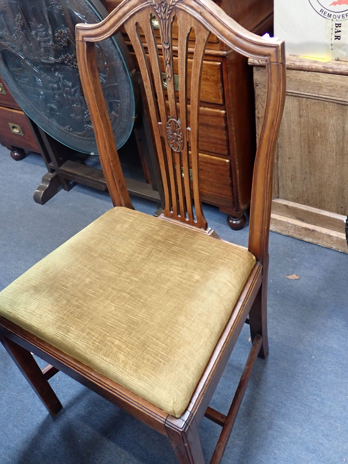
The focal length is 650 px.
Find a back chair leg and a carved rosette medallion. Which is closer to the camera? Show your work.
Back chair leg: pixel (259, 319), depth: about 169.2 cm
Carved rosette medallion: pixel (174, 134), depth: about 150.1 cm
Comparison: 150.1 < 169.2
Closer to the camera: carved rosette medallion
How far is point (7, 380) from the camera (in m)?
1.93
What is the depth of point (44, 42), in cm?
208.6
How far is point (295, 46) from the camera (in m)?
1.80
